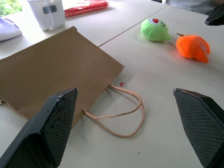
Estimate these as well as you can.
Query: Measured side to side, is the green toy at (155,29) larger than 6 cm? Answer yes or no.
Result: Yes
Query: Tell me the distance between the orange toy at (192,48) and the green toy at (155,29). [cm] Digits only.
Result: 11.2
